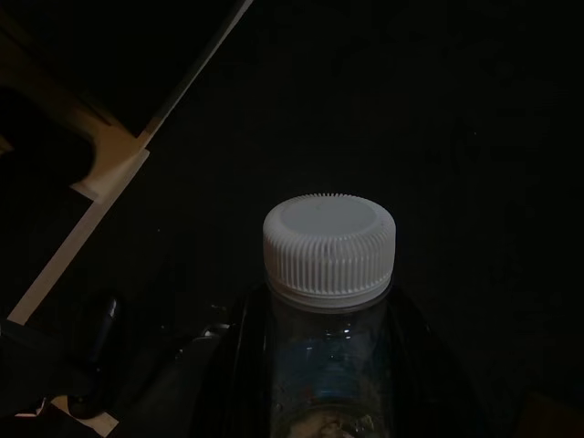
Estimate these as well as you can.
**gripper aperture needed for the white ribbed cap located at (329, 244)?**
2.6 cm, roughly.

**Distance of the white ribbed cap located at (329, 244) from the lens?**
6.6 cm, roughly.

